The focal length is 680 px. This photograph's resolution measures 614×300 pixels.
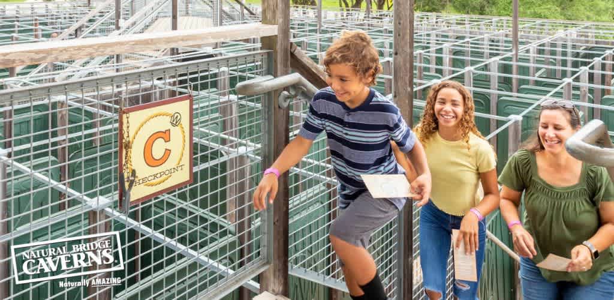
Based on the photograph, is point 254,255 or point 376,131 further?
point 254,255

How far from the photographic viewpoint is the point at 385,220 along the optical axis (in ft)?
7.71

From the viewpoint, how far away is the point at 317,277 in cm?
314

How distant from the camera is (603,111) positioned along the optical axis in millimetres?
7051

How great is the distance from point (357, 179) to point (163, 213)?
671mm

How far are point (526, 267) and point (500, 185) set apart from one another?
83.5 inches

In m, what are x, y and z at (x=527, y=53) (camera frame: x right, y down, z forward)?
(3.98, -1.75, 12.27)

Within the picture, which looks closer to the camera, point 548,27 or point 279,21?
point 279,21

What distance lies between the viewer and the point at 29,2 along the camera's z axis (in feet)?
48.1

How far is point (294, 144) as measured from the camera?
2395 mm

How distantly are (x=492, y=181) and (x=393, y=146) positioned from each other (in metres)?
0.47

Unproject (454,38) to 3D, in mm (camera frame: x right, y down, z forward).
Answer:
(3306, -2502, 15234)

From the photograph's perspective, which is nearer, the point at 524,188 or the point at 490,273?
the point at 524,188

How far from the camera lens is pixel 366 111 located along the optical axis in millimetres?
2279

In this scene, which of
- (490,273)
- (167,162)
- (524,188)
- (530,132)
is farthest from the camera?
(530,132)

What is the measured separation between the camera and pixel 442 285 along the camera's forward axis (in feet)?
9.03

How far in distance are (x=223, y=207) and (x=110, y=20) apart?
26.8 feet

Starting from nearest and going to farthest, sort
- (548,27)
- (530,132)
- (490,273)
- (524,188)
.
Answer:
(524,188) → (490,273) → (530,132) → (548,27)

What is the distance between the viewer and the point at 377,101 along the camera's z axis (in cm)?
229

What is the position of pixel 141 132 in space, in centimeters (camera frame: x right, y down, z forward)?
(-50, -5, 206)

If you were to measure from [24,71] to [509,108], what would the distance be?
6435mm

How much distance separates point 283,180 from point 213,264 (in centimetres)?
44

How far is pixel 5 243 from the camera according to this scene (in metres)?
3.82
